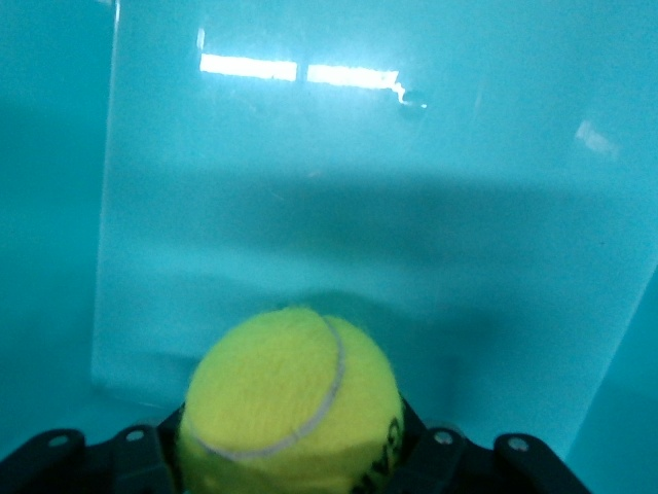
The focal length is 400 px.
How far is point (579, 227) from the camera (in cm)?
15.3
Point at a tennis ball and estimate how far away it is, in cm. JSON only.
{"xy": [293, 411], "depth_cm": 9.1}
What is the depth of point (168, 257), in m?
0.160
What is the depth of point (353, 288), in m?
0.162
